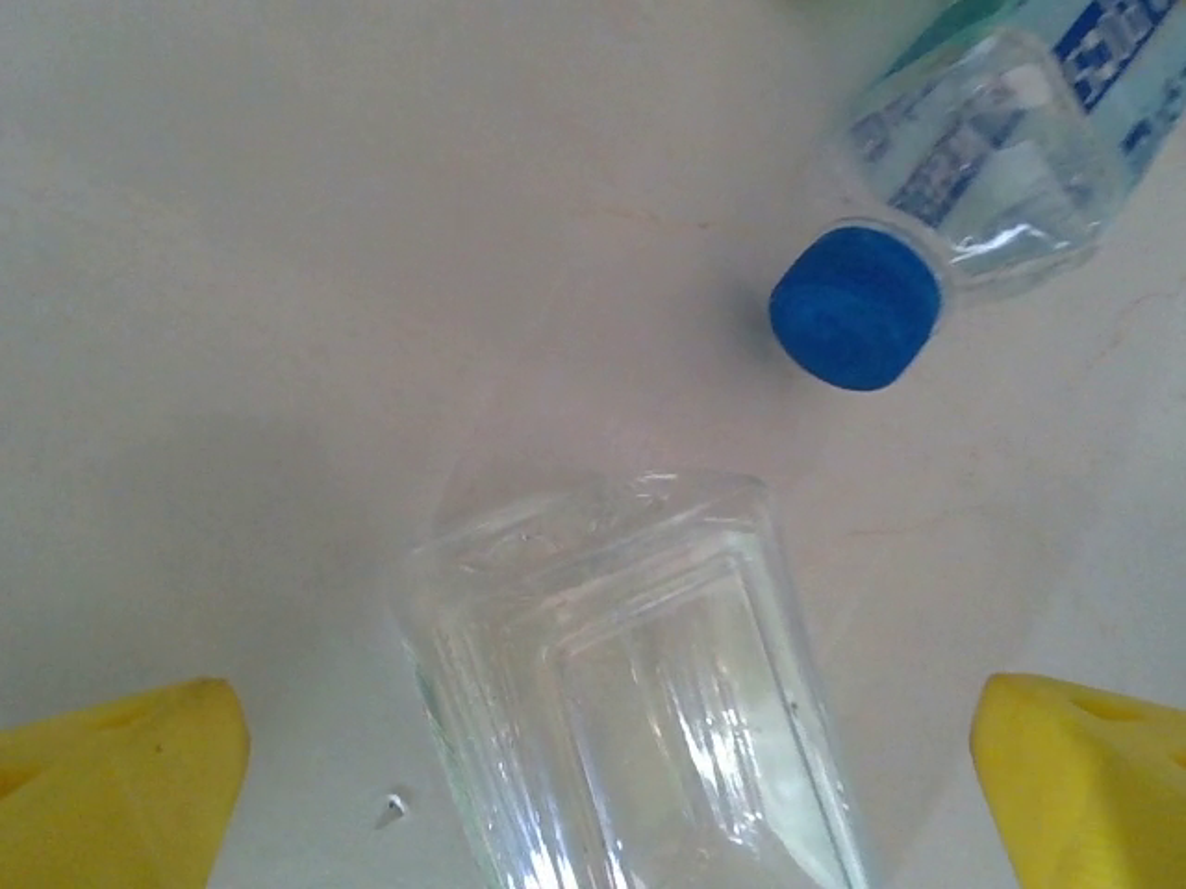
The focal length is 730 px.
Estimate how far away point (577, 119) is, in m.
0.158
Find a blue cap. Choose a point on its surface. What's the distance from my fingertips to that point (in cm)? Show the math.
Where the fingertips would meet: at (605, 714), depth ≈ 9.4 cm
Blue cap: at (855, 306), depth ≈ 14.1 cm
Forward = object depth − fingertip depth = 14.1 − 9.4 = 4.7 cm
Right of the fingertips ≈ 4.9 cm
Down from the fingertips ≈ -6.1 cm
Distance = √(forward² + right² + down²) = √(4.7² + 4.9² + (-6.1)²) = 9.1 cm
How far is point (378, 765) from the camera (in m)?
0.134
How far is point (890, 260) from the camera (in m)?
0.141
